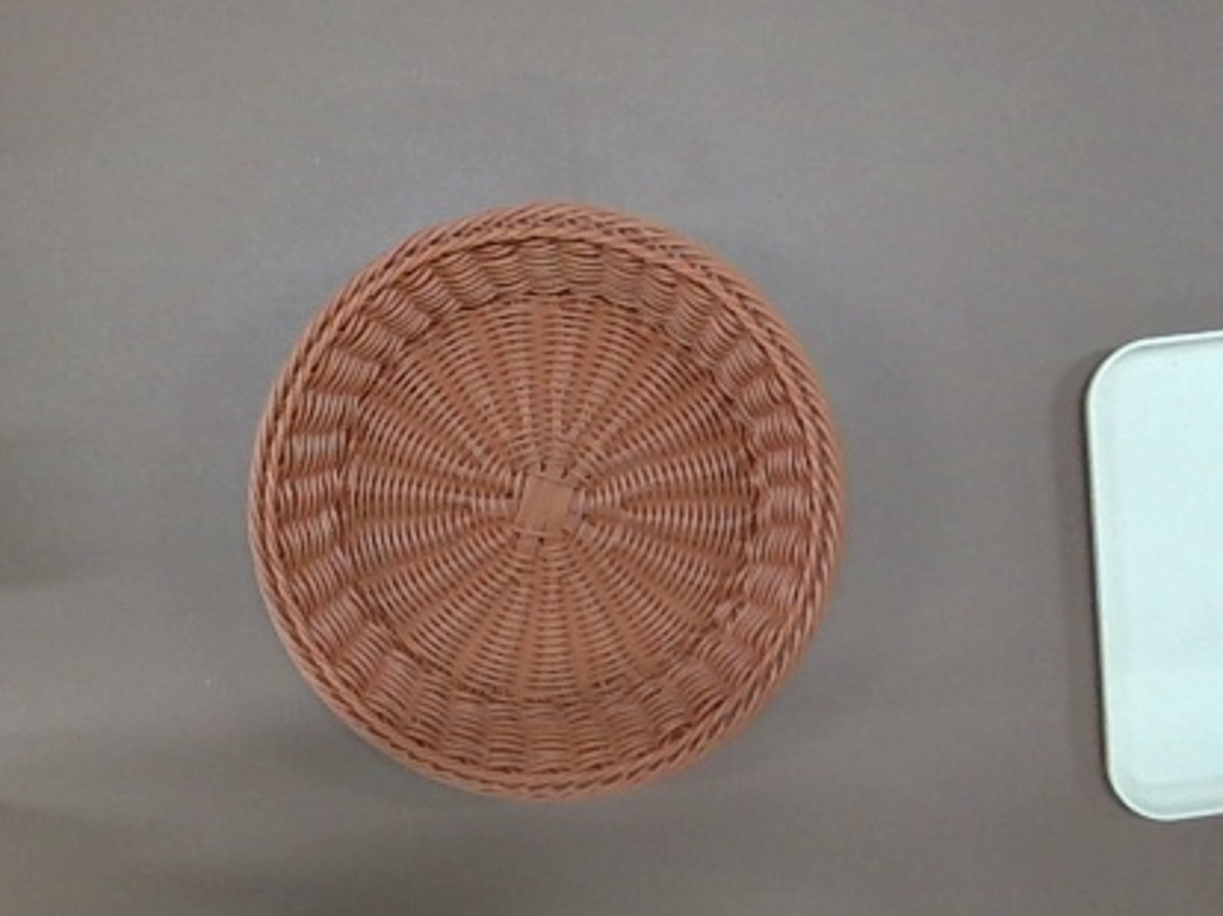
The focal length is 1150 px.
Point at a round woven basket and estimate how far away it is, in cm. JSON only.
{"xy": [550, 468], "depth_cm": 60.1}
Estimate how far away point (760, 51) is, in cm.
59.0
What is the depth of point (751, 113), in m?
0.593
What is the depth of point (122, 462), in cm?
61.0
